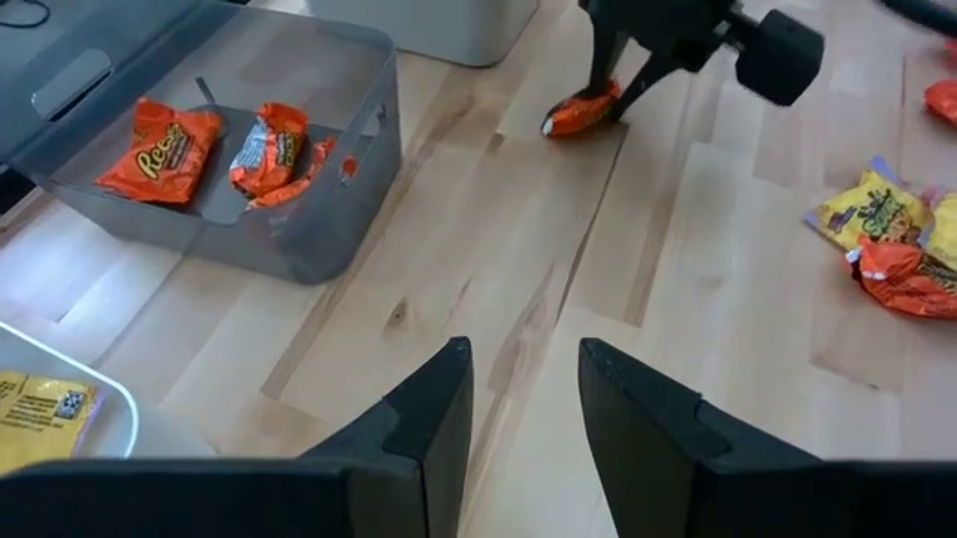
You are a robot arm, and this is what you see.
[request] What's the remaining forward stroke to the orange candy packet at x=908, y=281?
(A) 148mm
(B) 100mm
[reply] A
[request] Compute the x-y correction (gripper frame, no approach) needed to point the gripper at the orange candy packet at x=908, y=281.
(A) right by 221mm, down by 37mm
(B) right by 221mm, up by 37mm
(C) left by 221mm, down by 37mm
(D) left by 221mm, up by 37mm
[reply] A
